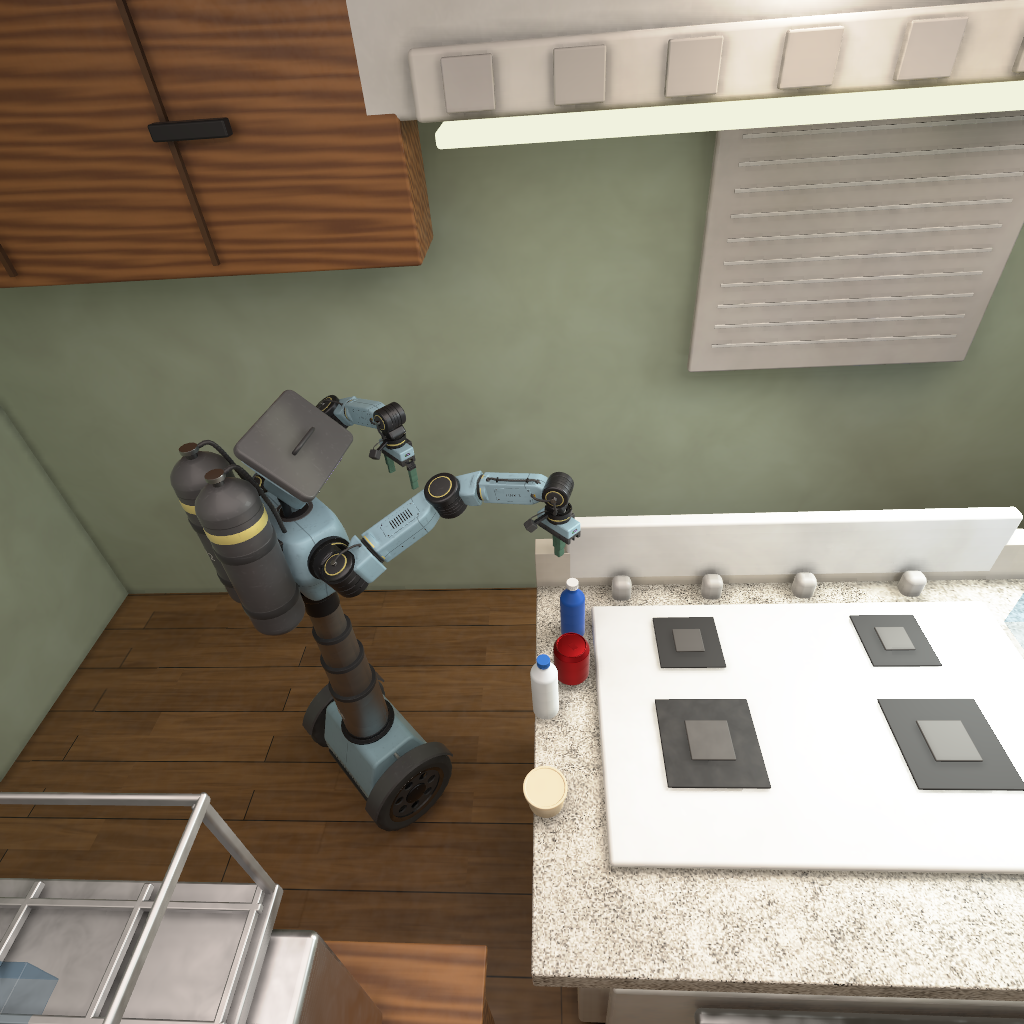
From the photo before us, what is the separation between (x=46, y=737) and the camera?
110.08 inches

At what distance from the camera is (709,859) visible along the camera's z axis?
136.8 centimetres

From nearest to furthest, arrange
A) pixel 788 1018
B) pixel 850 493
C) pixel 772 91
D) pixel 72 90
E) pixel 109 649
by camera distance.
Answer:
pixel 788 1018 → pixel 772 91 → pixel 72 90 → pixel 850 493 → pixel 109 649

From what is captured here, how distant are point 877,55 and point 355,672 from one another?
2157mm

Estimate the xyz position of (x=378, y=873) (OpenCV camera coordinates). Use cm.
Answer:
(-48.4, 131.2, 227.2)

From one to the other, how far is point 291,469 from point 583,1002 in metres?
1.664

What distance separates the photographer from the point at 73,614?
3.063 meters

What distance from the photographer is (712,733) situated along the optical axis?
1.576 m

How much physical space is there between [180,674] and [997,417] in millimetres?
3774

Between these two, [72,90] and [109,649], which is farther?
[109,649]

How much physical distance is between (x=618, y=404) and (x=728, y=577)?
904mm

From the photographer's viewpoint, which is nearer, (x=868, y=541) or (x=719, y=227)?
(x=868, y=541)

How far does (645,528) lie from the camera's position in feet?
6.117

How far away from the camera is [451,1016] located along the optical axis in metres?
1.263

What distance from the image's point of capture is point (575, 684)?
5.700ft

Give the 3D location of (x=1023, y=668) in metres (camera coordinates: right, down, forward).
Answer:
(1.368, 0.419, 1.675)

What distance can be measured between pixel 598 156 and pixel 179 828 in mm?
2876

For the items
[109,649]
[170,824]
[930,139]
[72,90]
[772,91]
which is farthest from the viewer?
[109,649]

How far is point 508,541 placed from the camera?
308.5 cm

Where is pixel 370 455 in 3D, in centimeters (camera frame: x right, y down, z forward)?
(-39.5, -15.8, 174.8)

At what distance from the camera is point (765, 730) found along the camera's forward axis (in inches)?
62.54

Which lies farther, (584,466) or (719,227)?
(584,466)

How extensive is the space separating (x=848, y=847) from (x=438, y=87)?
1.971 meters
